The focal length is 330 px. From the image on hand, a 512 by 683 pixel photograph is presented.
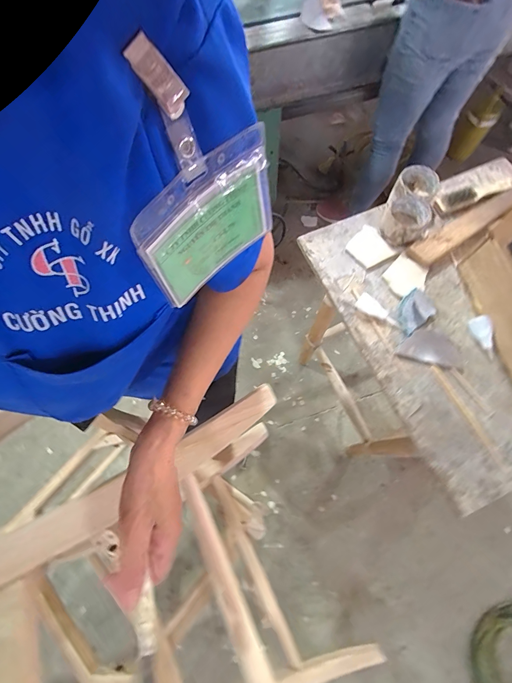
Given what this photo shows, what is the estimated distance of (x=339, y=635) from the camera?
0.972 meters

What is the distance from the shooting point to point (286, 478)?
3.668ft

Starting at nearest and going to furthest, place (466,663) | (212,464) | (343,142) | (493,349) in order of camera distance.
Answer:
(493,349) < (212,464) < (466,663) < (343,142)

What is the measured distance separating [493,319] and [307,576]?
90.8 cm

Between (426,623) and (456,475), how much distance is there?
2.691 feet

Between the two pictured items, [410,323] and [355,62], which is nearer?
[410,323]

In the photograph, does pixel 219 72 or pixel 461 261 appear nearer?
pixel 219 72

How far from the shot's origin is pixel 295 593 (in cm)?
100.2

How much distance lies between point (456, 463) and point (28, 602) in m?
0.625

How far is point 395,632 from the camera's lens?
0.975 m

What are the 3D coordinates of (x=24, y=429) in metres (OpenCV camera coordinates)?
(-0.810, 0.308, 1.141)

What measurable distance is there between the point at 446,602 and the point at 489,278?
1035 mm

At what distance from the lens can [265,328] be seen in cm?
131.5

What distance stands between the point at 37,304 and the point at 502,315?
0.675 meters

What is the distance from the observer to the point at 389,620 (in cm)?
99.2

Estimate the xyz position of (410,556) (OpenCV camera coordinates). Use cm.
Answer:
(50.4, 70.4, 106.5)

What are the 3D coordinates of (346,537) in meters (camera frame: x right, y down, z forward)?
(0.295, 0.641, 1.068)

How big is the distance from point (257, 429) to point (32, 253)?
26.05 inches

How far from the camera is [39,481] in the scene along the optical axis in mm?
1109

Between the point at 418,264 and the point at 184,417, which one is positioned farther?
the point at 418,264

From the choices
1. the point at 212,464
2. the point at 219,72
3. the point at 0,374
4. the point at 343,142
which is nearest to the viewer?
the point at 219,72

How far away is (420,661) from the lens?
37.28 inches

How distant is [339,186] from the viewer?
1476 mm
